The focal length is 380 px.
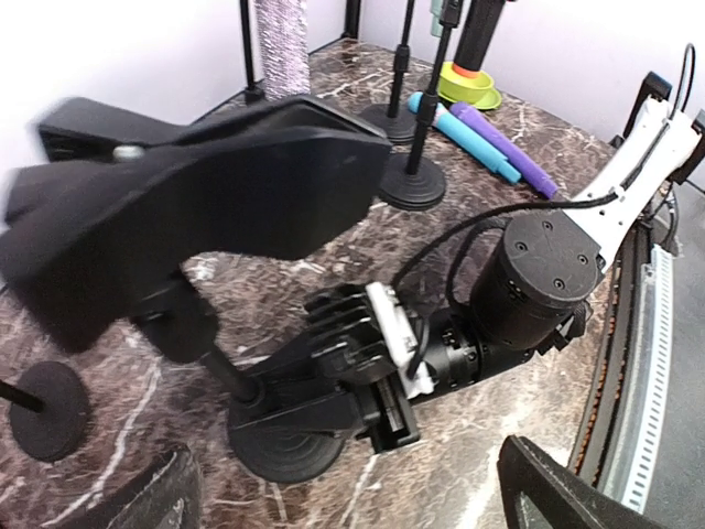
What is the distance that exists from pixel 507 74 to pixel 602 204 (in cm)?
69.0

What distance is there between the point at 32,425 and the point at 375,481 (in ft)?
1.171

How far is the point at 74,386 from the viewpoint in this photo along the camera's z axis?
313 mm

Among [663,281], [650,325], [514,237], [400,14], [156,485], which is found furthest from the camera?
[400,14]

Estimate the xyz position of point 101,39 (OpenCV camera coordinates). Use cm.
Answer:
(-33.2, -31.2, 38.1)

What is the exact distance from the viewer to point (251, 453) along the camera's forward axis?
0.297 metres

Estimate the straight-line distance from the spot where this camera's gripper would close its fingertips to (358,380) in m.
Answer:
0.060

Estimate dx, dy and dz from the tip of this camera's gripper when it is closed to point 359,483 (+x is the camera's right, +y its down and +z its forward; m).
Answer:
(0.012, 0.141, 0.210)

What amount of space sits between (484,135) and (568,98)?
0.371 m

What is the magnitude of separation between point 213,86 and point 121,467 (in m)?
0.622

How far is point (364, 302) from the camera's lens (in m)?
0.147

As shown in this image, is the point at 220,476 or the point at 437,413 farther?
the point at 437,413

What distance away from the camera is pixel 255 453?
297mm

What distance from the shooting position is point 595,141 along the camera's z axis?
65.6 cm

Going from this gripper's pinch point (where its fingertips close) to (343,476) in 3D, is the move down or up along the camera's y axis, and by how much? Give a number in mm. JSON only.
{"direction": "down", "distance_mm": 135}

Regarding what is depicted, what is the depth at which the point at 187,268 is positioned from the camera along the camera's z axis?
425 mm

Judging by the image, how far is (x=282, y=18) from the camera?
0.230 metres

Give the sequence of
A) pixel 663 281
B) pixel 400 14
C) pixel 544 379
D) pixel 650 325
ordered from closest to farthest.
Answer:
pixel 544 379
pixel 650 325
pixel 663 281
pixel 400 14

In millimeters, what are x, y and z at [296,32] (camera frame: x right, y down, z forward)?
(-35, -173, 244)

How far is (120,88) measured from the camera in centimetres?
45.5

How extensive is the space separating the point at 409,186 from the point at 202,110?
0.414 m

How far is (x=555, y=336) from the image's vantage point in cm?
23.9

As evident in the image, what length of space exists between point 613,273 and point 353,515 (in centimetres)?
46.6

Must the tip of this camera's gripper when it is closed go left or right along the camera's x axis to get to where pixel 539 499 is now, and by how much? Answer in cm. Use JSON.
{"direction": "right", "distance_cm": 4.3}

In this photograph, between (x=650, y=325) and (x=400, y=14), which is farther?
(x=400, y=14)

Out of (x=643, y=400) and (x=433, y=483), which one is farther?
(x=643, y=400)

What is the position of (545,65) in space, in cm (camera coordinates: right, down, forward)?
(45.9, -45.4, 69.1)
